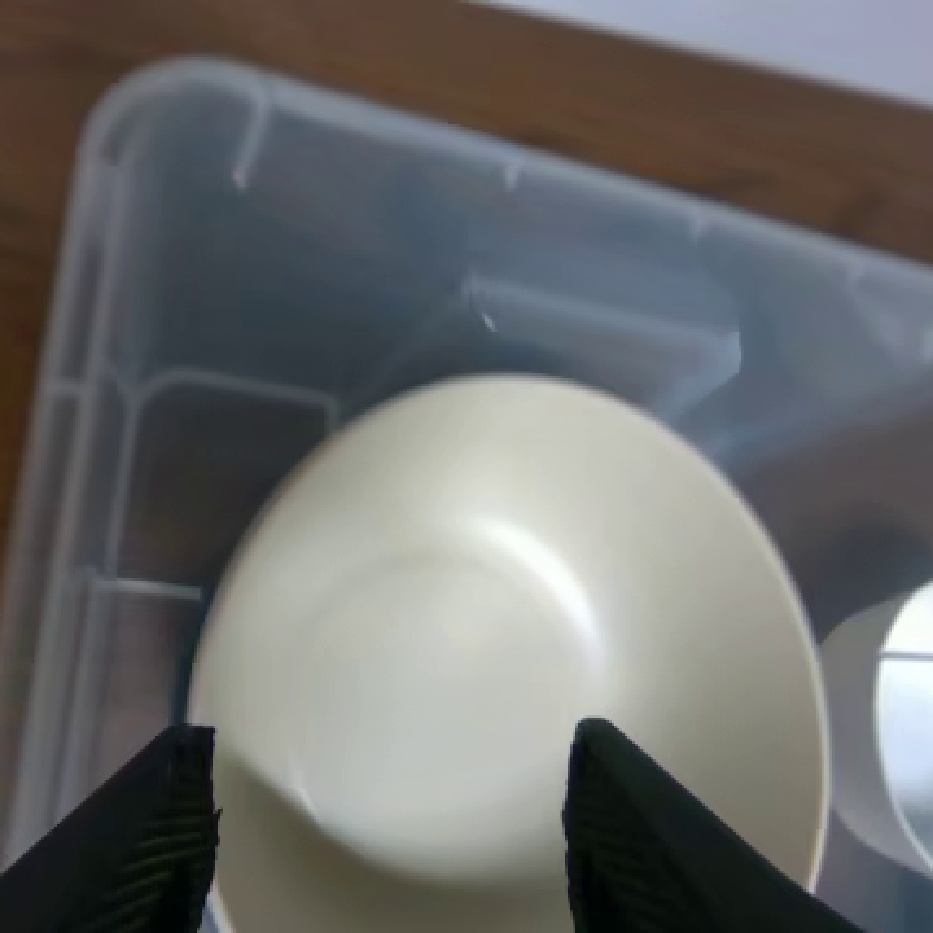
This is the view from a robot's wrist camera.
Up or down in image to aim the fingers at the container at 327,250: up
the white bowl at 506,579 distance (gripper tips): 17.2 cm
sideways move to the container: left: 1.2 cm
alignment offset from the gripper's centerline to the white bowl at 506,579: right: 4.2 cm / down: 7.4 cm
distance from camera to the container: 22.7 cm
